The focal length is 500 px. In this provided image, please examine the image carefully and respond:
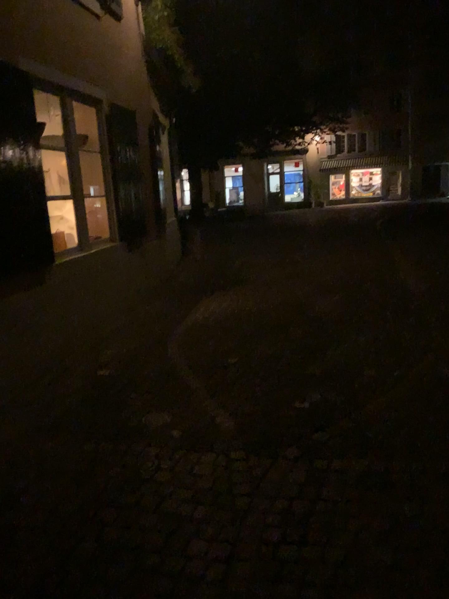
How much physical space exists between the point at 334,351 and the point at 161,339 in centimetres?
158

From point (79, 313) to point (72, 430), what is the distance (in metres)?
1.69

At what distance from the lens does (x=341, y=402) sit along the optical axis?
10.5 feet

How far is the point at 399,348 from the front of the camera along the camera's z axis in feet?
13.2

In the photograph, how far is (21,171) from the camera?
3578mm

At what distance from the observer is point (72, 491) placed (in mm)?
2447

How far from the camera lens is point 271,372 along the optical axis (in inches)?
149

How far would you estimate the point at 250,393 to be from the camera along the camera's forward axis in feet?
11.3

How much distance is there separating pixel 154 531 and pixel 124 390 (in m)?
1.50

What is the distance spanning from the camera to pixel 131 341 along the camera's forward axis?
4570 mm

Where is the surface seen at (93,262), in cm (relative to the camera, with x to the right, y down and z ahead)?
(-126, -30, 484)

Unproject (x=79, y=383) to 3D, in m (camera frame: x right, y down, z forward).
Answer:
(-1.07, 0.67, 3.71)

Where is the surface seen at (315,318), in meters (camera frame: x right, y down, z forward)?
(0.92, 0.25, 4.96)

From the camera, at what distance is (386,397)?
126 inches

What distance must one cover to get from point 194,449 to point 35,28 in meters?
3.38

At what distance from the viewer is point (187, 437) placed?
2908 mm
